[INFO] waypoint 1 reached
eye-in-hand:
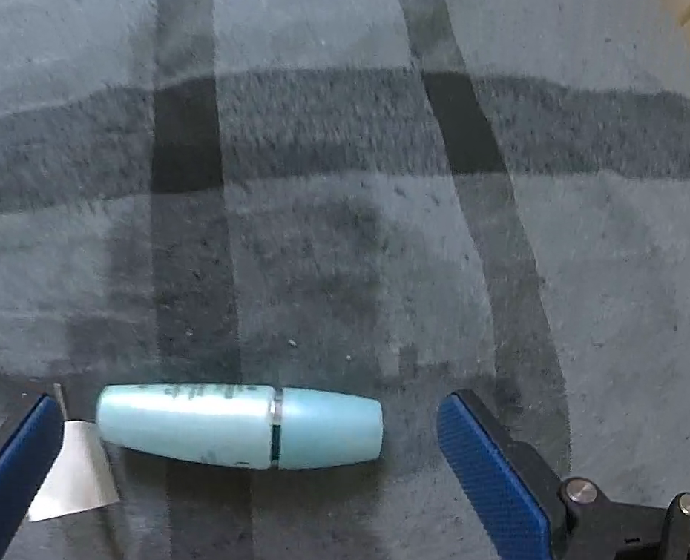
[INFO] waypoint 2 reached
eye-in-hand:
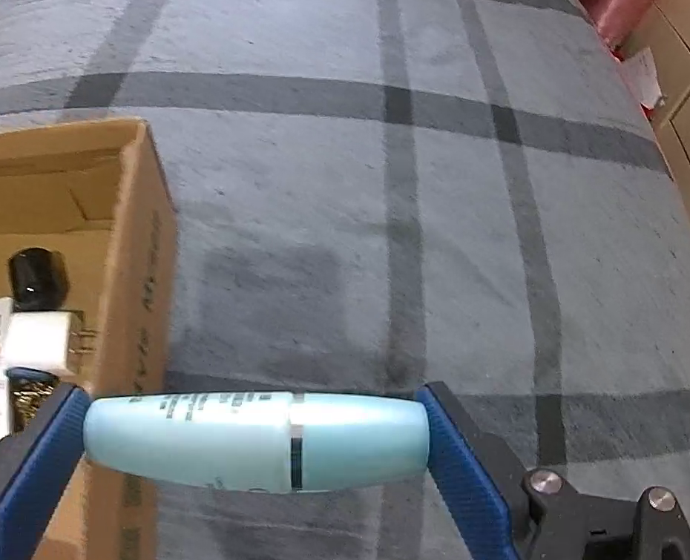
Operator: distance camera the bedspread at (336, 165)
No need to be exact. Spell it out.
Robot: thirty-eight centimetres
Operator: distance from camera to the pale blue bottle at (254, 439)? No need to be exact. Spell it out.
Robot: ten centimetres
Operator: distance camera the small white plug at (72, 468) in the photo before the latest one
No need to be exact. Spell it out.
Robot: eleven centimetres
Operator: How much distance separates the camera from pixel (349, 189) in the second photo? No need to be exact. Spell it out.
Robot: thirty-seven centimetres
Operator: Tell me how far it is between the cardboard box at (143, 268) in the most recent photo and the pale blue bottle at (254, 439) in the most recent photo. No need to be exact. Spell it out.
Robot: seventeen centimetres
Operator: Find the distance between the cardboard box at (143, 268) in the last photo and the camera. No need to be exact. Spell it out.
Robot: twenty-four centimetres
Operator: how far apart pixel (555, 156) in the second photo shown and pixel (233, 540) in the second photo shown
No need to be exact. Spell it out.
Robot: forty-four centimetres
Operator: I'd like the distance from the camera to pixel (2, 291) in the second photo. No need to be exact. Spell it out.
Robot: twenty-nine centimetres
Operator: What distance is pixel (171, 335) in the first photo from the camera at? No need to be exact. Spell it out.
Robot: fourteen centimetres
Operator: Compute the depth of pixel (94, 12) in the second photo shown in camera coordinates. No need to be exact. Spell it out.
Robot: forty-five centimetres
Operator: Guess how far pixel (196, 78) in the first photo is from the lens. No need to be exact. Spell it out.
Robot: seventeen centimetres
